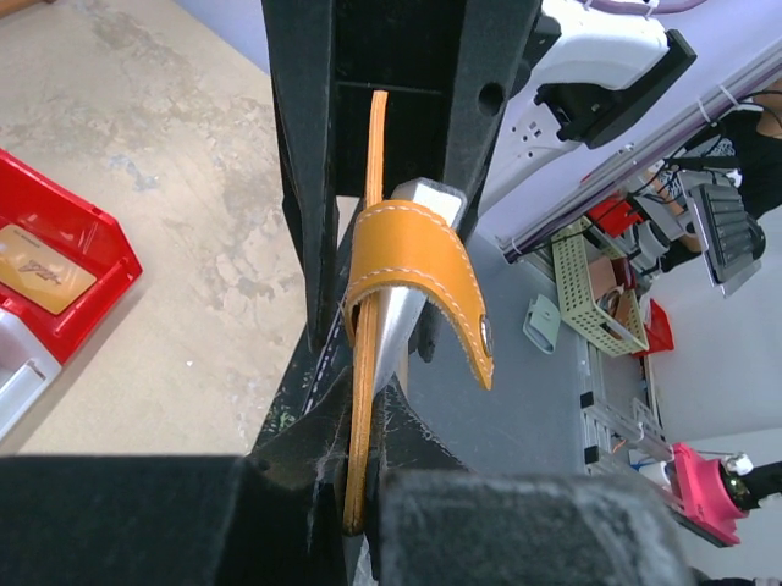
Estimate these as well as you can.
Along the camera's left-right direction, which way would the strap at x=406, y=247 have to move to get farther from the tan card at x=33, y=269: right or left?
right
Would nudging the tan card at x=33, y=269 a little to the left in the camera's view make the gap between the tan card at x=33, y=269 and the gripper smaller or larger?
larger
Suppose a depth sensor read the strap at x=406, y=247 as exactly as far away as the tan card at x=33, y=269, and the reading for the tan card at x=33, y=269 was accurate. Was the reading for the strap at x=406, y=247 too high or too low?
too high
